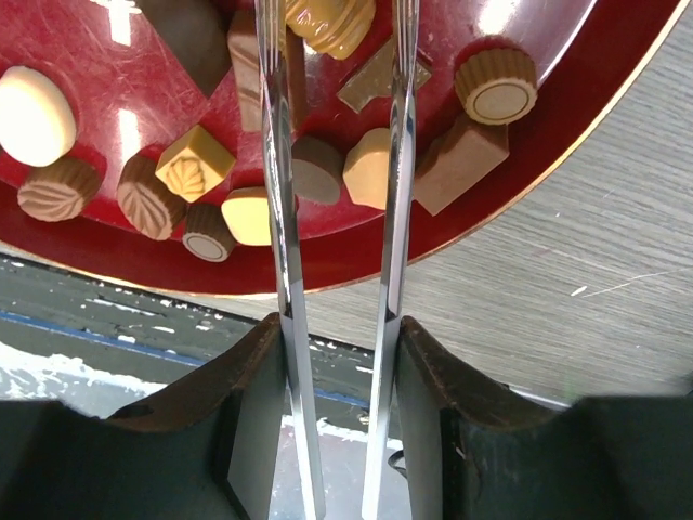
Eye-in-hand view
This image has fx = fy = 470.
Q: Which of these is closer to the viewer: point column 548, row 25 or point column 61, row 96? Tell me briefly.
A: I'd say point column 548, row 25.
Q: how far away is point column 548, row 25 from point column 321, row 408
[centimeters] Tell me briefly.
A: 28.7 centimetres
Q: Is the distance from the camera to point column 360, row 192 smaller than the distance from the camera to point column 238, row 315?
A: yes
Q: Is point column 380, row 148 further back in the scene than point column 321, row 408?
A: no
